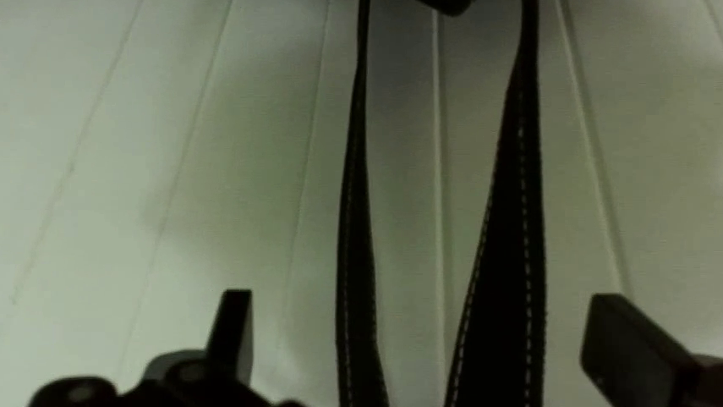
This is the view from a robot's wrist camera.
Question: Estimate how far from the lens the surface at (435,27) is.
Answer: 45.0cm.

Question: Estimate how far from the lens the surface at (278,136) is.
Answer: 40.5cm.

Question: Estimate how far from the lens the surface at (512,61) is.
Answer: 41.9cm.

